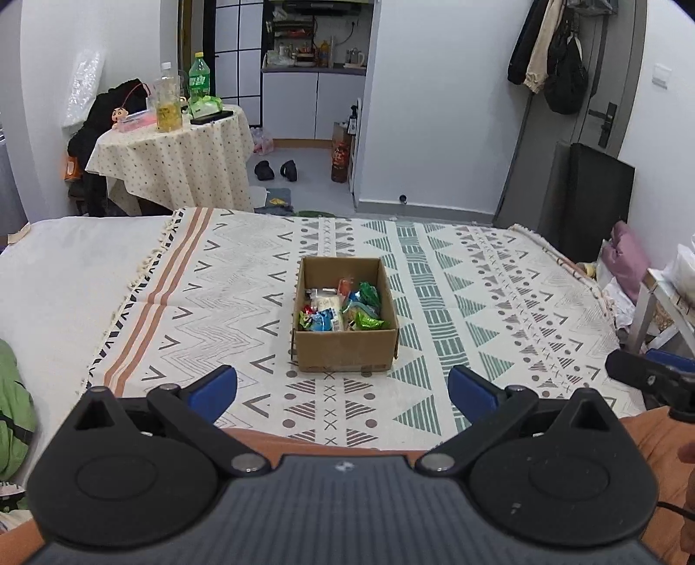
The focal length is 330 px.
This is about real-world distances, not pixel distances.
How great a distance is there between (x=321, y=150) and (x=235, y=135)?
6.012ft

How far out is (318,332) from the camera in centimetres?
44.7

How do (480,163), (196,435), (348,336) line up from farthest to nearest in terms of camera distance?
(480,163) > (348,336) > (196,435)

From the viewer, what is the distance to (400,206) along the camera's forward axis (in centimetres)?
185.6

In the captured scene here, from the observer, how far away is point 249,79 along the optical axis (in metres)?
2.66

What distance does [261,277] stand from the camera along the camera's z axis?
2.286 ft

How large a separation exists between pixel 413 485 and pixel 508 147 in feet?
6.67

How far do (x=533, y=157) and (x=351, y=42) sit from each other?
2.16 metres

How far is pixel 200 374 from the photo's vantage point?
479 millimetres

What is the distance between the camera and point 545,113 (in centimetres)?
127.5

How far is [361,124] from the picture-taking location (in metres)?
1.68

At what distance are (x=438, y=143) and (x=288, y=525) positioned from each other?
73.75 inches

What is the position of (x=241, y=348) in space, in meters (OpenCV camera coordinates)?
(-0.176, 0.102, 0.535)

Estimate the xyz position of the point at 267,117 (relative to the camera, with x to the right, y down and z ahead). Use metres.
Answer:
(-0.677, -1.547, 2.562)

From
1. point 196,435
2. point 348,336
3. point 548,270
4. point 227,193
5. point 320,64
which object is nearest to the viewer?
point 196,435

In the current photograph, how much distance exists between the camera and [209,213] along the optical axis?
0.86 m

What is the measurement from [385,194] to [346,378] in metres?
1.53

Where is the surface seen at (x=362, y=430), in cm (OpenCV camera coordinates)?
(2.9, 20.4, 43.6)

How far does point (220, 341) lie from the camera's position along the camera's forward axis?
21.32 inches

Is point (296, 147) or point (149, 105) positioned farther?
point (296, 147)

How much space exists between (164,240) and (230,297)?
0.32m

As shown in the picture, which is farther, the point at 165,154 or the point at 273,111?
the point at 273,111

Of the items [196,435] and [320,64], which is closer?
[196,435]
